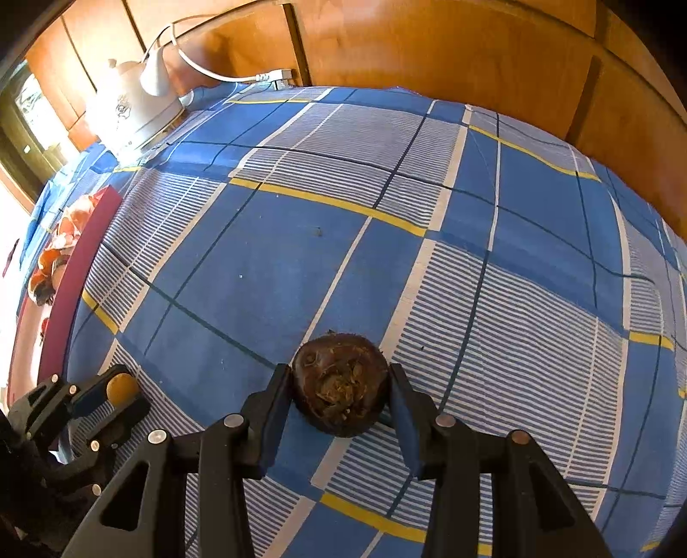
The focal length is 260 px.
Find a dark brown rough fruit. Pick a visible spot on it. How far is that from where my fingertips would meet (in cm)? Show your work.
Where the fingertips would meet: pixel (340, 372), depth ≈ 12.9 cm
Dark brown rough fruit: pixel (339, 371), depth ≈ 10.4 cm
Ahead = object depth - fingertip depth = 10.4 - 12.9 = -2.5 cm
Right of the fingertips ≈ 0.0 cm
Down from the fingertips ≈ -0.7 cm
Distance = √(ahead² + right² + down²) = √((-2.5)² + 0.0² + (-0.7)²) = 2.6 cm
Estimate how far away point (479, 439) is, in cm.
7.0
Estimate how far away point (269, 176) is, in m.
0.194
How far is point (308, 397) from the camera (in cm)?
10.2
